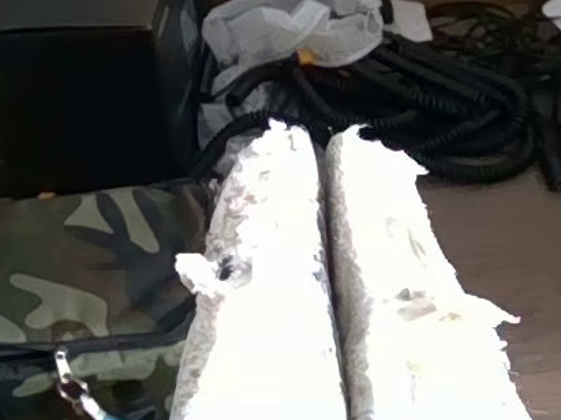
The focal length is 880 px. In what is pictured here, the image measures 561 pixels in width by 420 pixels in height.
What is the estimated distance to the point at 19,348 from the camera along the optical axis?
75.5cm

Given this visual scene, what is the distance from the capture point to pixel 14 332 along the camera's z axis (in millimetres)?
762

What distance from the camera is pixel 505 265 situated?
39.48 inches

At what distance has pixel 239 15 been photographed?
118.9cm

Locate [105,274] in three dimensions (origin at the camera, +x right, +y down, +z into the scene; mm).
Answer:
(-161, 60, 804)

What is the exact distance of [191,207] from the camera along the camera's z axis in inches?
33.53

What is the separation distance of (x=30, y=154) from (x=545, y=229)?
0.627 metres

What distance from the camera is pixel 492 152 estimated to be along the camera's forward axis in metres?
1.127

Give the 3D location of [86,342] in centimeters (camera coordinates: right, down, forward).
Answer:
(-16.8, 11.5, 75.3)

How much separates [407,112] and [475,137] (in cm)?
9.2

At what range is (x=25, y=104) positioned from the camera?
40.50 inches

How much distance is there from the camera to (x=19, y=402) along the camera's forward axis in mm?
785

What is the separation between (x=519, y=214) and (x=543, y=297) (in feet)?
0.423

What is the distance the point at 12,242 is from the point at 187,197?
0.568 ft

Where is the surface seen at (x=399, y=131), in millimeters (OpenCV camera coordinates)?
(146, -96, 1102)

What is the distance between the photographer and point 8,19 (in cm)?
97.7

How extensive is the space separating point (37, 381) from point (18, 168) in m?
0.411
